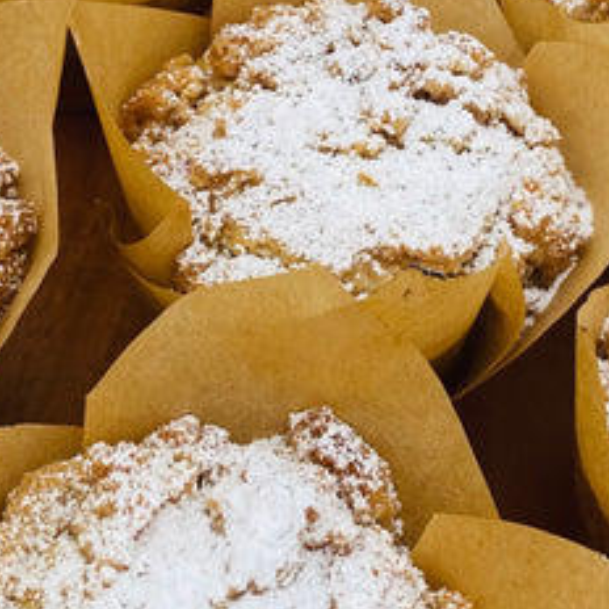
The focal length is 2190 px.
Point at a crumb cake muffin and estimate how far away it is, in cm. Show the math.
Position in the image: (360, 150)
Endpoints: (124, 108), (586, 198)
Size in pixels = √((586 − 124)² + (198 − 108)²) = 471 px
True size ≈ 7.7 cm
Depth = focal length × true size / size in pixels = 2190 × 7.7 / 471 = 35.8 cm
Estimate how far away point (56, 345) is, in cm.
37.6
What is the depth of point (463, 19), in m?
0.384
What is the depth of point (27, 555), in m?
0.316
